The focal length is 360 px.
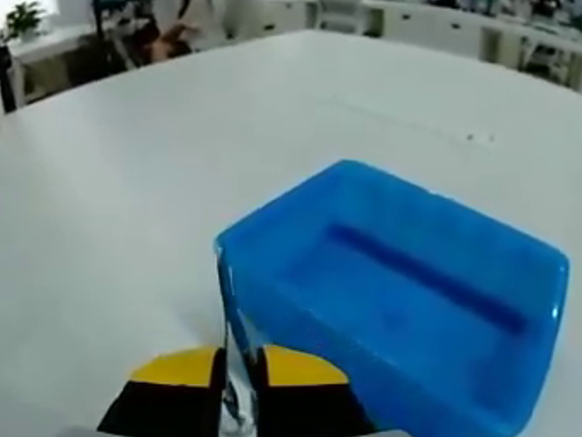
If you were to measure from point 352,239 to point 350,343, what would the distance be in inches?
4.77

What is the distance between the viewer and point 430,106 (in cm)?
48.7

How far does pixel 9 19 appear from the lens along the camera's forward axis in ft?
6.28

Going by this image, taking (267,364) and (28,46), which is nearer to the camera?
(267,364)

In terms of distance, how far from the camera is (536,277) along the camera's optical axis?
0.17 metres

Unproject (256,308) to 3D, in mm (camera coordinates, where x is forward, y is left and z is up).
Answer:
(182, 17, -46)

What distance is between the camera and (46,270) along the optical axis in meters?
0.22

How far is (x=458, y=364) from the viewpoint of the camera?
17.4cm

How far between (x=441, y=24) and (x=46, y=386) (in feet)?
8.91

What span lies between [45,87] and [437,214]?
128.07 inches

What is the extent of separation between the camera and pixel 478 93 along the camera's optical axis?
1.832ft

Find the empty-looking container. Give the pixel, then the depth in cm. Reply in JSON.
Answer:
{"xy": [395, 291], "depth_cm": 21.9}

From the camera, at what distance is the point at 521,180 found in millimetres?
326

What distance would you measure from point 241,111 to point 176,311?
0.32 metres

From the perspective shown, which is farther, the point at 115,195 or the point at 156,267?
the point at 115,195

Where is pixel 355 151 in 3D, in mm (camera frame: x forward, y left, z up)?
(371, -69, 69)

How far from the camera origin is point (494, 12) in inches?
150.46

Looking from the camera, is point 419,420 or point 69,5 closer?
point 419,420

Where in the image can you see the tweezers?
(232, 362)
